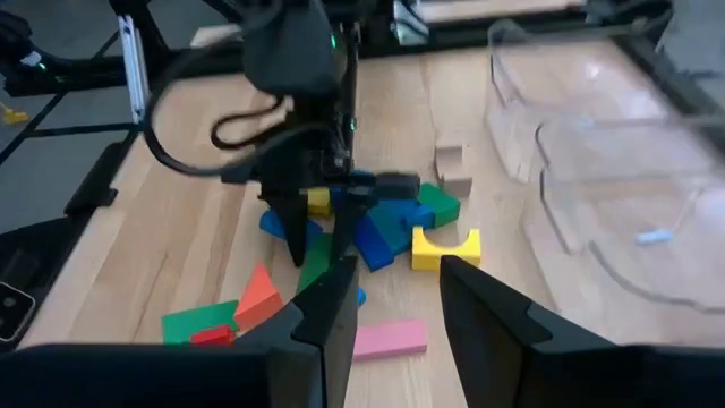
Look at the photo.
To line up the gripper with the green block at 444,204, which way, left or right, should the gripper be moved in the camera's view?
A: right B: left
A
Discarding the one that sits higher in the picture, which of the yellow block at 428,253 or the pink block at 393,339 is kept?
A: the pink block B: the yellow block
A
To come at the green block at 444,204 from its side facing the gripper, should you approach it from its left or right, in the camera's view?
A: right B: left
B
